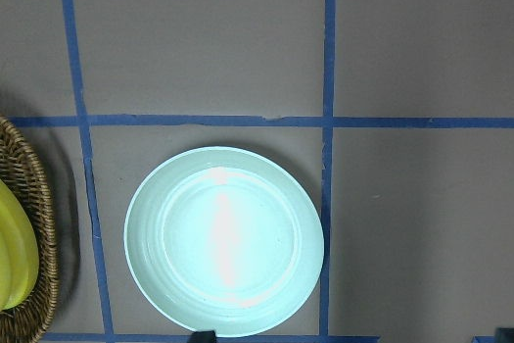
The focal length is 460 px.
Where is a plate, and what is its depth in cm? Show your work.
Pixel: (225, 242)
Edge pixels: (124, 242), (322, 242)
Span in the image = 322 − 124 = 198 px
True span ≈ 19.6 cm
Distance from the camera = focal length × true span ÷ span in the image = 460 × 19.6 ÷ 198 = 45.5 cm
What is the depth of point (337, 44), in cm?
42.5
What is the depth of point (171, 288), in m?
0.480
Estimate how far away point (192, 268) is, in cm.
47.9
